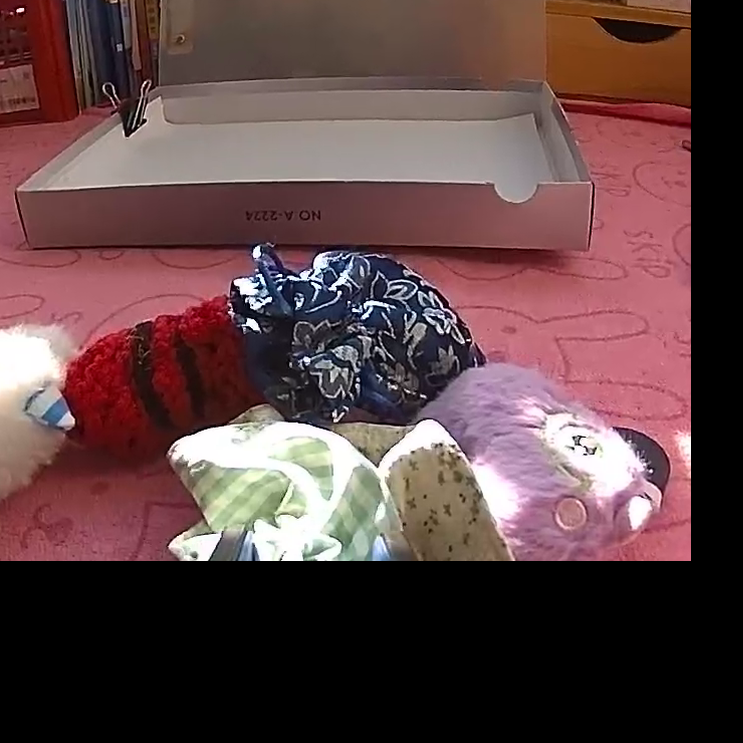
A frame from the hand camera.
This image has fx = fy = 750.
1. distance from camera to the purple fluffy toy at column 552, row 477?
0.185 meters
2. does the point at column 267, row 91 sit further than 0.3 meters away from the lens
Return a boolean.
true
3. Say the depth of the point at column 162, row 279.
0.355 meters
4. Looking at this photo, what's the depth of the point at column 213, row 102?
0.568 meters
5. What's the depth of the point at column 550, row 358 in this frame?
0.291 meters
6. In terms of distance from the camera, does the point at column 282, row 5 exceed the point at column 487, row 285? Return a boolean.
true
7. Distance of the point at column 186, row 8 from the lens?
0.596 meters
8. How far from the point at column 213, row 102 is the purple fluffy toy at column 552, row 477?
0.455 meters
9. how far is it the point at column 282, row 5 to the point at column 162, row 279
0.333 meters
